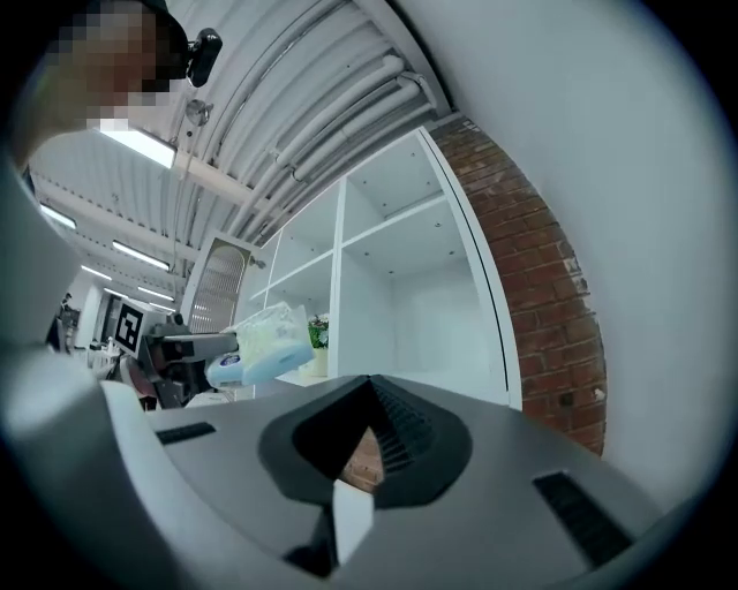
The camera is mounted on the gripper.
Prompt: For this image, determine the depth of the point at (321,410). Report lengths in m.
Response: 0.064

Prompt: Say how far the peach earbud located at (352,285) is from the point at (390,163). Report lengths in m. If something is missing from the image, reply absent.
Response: absent

